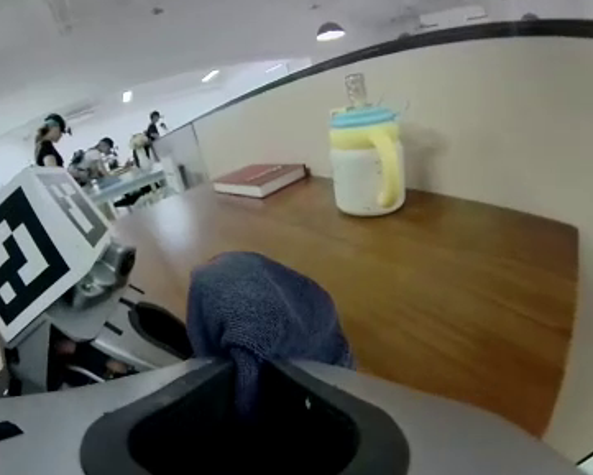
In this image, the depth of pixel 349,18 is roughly 13.9 feet.
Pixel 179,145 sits 5.3 feet from the camera.
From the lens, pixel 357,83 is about 1.1 feet away.
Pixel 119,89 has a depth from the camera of 11.1 feet.
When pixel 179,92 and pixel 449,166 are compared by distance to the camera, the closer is pixel 449,166.
